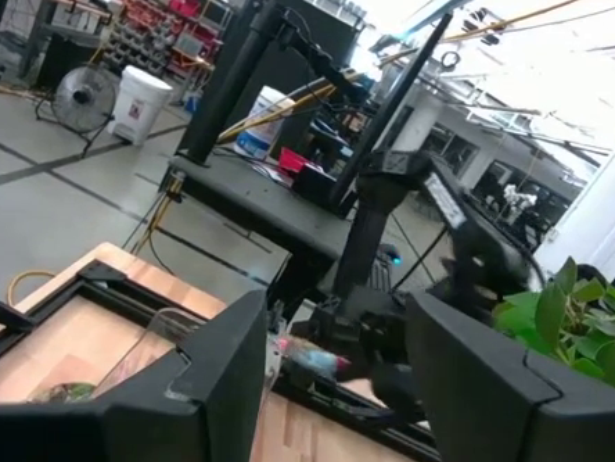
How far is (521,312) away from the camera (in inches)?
13.33

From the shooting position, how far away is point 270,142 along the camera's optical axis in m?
1.347

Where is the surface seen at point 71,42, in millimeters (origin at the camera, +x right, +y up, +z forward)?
(-1912, 1524, 3556)

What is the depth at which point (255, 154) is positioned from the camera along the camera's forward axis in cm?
132.6

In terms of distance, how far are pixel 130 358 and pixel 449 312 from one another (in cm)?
58.5

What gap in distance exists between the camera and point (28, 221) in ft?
7.357

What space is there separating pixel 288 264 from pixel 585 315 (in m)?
0.740

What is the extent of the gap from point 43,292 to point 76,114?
3.277 meters

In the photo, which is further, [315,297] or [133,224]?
[133,224]

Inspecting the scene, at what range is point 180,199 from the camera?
106.9cm

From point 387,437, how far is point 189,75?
4.684m

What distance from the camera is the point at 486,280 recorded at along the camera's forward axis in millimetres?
475

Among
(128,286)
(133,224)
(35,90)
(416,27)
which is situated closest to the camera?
(128,286)

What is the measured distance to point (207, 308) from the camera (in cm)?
80.2

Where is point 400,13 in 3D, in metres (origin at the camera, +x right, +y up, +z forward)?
(0.973, 2.272, 4.696)

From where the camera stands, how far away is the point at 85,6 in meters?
3.726

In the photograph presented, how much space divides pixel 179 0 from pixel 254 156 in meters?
3.954

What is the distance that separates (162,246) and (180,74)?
106.51 inches

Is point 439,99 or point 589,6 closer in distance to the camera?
point 589,6

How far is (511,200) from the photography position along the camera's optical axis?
16.262 ft

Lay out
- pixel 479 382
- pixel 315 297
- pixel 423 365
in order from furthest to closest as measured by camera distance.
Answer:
1. pixel 315 297
2. pixel 423 365
3. pixel 479 382

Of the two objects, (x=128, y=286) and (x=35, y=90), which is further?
(x=35, y=90)

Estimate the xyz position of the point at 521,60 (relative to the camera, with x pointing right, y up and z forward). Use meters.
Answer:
(2.194, 1.749, 4.636)
